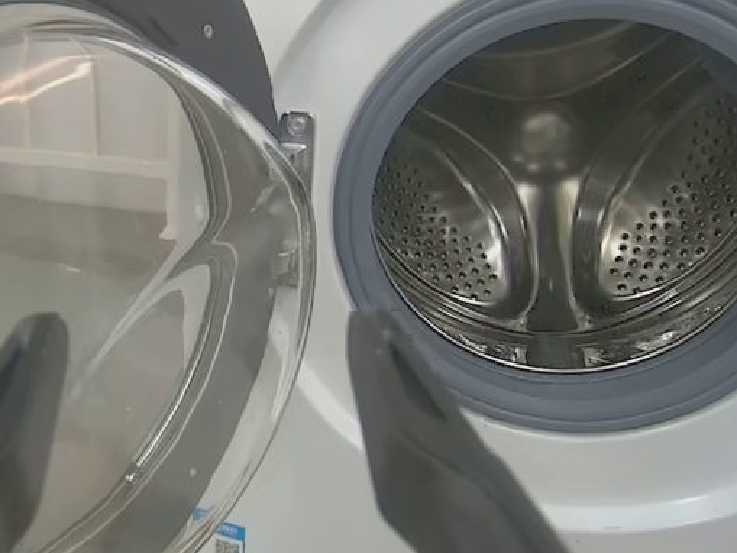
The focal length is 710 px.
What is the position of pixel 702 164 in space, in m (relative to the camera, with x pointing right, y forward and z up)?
(0.366, 0.872, 0.125)

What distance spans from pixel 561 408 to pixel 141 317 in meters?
0.362

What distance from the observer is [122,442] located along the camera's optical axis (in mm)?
422

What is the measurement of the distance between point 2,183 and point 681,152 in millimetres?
784

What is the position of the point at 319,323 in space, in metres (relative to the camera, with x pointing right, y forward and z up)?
(-0.041, 0.613, -0.041)

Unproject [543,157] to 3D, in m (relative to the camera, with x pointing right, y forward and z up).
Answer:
(0.208, 0.913, 0.144)

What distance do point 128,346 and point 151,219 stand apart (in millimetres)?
76

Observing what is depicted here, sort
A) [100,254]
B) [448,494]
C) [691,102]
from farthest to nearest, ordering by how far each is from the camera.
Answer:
[691,102]
[100,254]
[448,494]

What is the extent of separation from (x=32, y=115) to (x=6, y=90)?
0.058 ft

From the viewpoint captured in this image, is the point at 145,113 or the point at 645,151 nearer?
the point at 145,113

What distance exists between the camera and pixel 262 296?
0.443 m

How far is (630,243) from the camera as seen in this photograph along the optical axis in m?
0.936

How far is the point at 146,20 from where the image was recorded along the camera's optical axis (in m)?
0.363

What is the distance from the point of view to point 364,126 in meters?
0.555

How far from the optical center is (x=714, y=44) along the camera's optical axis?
504mm

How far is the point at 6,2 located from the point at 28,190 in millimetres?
83

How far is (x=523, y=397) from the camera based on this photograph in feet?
2.011

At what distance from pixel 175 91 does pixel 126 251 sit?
3.63 inches

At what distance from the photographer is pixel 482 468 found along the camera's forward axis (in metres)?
0.077

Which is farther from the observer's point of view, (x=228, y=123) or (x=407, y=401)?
(x=228, y=123)

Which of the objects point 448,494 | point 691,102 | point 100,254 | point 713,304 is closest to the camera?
point 448,494

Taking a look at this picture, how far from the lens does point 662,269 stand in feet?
3.090

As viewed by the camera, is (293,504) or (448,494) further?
(293,504)
